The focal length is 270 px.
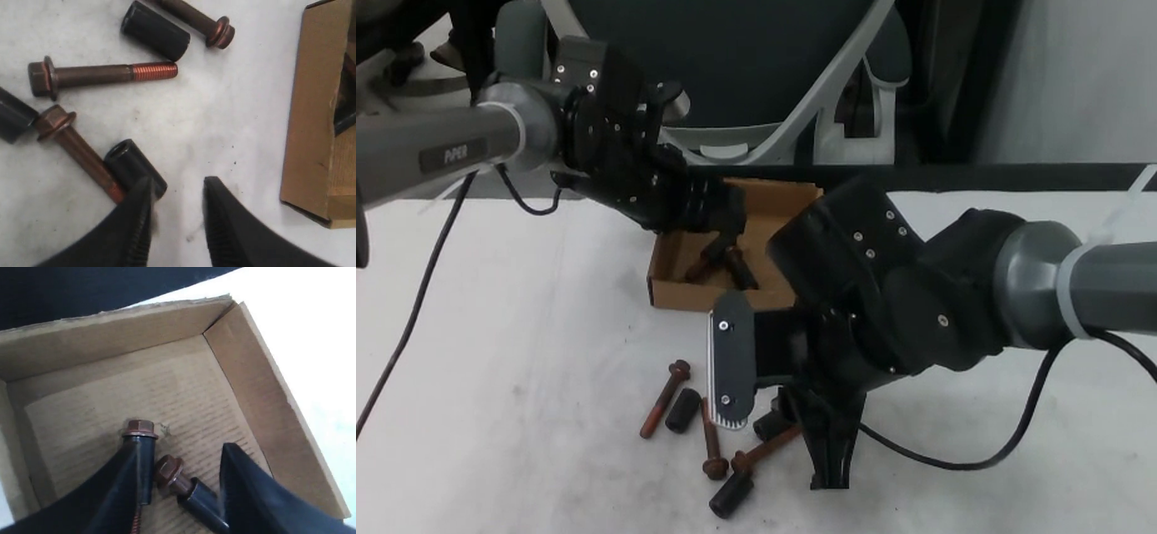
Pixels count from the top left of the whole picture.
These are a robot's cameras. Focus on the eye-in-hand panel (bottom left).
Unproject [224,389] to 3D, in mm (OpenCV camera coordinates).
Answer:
(35, 0, 205)

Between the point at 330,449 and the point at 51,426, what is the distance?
0.716ft

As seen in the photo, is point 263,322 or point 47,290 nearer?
point 47,290

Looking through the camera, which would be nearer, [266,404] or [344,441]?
[266,404]

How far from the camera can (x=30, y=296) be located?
0.554ft

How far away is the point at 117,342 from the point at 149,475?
0.077m

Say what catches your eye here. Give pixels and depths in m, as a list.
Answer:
- cardboard box (261,384): 0.185 m

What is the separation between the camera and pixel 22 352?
0.127m

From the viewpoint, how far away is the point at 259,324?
0.817 ft

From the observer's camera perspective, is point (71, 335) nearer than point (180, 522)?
Yes

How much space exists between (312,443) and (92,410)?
5.30 inches

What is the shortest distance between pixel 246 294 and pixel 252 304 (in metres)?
0.011

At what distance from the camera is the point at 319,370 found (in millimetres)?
265

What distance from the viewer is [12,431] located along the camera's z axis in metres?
0.125

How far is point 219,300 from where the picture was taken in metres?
0.178

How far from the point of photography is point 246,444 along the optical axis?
0.198 meters

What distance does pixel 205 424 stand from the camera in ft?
0.620

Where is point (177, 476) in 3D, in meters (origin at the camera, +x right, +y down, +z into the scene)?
(-0.001, 0.049, 0.153)
